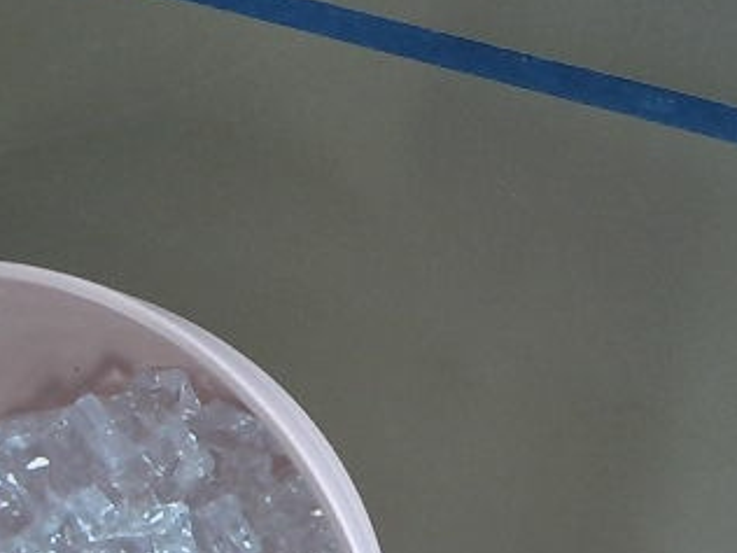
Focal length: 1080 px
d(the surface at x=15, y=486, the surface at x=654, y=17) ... 22.2 cm
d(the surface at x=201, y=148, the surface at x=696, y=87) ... 15.1 cm
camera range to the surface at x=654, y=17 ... 30.3 cm
